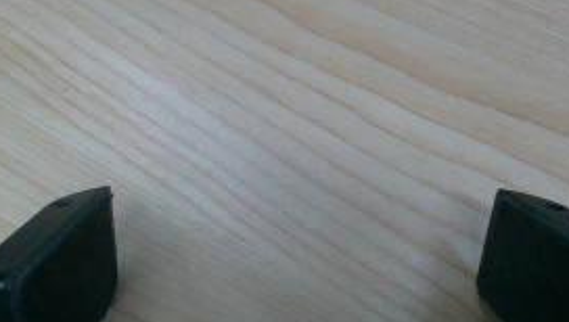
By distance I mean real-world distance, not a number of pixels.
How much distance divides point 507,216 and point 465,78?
6.1 cm

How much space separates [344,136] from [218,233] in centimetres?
4.2

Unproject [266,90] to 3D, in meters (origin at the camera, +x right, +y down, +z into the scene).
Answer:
(-0.005, -0.019, 0.129)

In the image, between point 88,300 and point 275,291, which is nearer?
point 88,300

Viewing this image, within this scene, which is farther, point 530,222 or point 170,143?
point 170,143

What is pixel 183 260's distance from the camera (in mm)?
102

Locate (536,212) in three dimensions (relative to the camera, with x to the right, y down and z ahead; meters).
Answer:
(0.043, 0.009, 0.080)

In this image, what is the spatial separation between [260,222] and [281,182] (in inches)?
0.47

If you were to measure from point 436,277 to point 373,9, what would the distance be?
86 millimetres

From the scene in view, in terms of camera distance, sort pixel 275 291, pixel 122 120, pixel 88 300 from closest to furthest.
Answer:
pixel 88 300
pixel 275 291
pixel 122 120

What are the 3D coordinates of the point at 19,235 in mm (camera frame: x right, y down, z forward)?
(-42, 12, 68)

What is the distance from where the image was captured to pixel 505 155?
4.81 inches

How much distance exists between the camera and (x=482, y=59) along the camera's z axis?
13.9cm

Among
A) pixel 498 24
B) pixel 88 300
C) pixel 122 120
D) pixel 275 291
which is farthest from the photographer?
pixel 498 24

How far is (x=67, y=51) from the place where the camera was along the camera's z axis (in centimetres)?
13.3

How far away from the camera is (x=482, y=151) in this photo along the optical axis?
0.401 feet

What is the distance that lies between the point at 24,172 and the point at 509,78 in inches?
5.33

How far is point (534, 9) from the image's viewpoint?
5.96 inches

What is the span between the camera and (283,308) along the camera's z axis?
0.098 m

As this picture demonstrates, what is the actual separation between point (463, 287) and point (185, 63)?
0.094 m

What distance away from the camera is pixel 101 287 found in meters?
0.081

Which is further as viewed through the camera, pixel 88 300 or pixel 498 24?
pixel 498 24

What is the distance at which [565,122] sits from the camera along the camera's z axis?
12.9 cm
